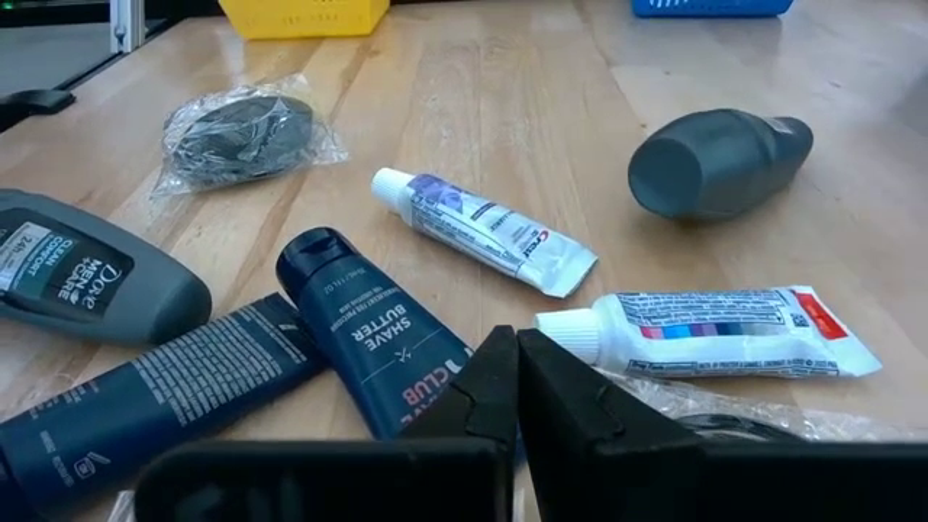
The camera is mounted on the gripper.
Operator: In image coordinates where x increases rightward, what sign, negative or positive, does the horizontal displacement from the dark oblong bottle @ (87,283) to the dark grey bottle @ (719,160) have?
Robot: positive
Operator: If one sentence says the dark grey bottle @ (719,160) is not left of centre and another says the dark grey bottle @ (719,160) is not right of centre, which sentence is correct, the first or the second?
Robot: the first
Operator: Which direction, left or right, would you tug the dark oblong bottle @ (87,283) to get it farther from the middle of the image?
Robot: left
